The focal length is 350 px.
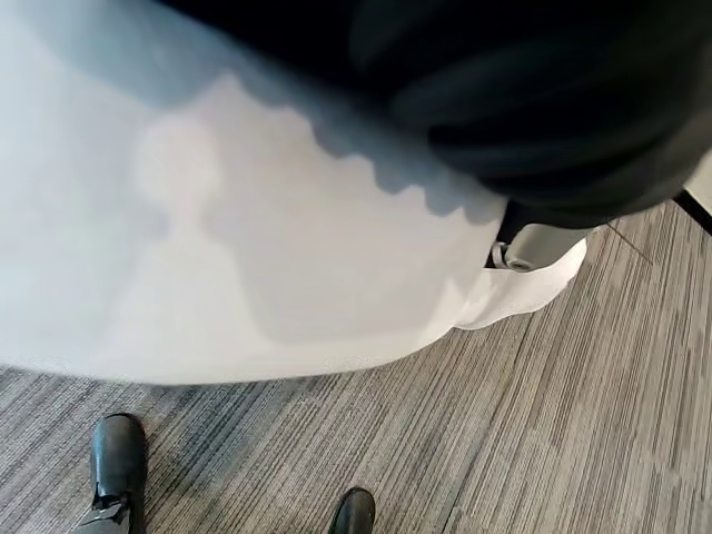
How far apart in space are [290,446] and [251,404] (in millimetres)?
102

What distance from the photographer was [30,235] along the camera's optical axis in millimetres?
107

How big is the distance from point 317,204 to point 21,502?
0.667m

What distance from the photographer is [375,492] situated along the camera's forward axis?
2.123 feet

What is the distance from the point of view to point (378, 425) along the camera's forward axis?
0.685 meters

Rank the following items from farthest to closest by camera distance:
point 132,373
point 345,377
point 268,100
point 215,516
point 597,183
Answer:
point 345,377 → point 215,516 → point 132,373 → point 268,100 → point 597,183

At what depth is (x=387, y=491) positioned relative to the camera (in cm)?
65.6

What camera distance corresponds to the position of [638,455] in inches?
34.41

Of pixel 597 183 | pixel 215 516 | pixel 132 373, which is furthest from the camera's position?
pixel 215 516

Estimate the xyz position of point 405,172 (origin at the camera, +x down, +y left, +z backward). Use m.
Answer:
(-0.040, -0.015, -0.121)

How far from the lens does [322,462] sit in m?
0.630

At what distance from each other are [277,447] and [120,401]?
259 millimetres

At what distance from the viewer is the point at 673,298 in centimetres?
112.7

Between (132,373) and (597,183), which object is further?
(132,373)

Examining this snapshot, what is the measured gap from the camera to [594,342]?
3.107 feet

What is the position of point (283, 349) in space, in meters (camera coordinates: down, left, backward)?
(0.026, 0.034, -0.146)

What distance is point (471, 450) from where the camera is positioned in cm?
73.2

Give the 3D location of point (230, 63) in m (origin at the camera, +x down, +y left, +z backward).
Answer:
(-0.060, 0.036, -0.095)

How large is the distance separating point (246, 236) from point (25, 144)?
6.2 cm

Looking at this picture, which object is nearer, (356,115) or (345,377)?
(356,115)

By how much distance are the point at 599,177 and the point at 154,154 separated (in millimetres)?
118

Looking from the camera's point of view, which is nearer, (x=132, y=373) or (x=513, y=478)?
(x=132, y=373)

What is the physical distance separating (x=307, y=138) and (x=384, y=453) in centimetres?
67.6
